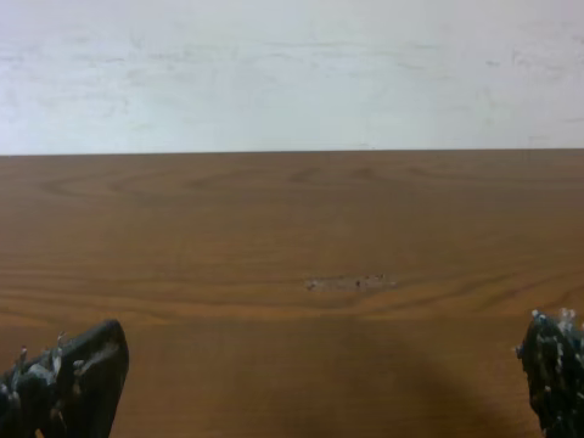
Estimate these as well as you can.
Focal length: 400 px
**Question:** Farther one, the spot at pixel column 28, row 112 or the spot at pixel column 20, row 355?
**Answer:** spot at pixel column 28, row 112

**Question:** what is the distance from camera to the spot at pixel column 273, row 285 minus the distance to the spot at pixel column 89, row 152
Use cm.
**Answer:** -26.6

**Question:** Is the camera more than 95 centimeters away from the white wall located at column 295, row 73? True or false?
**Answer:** False.

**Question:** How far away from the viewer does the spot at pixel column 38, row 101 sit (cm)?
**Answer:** 58.7

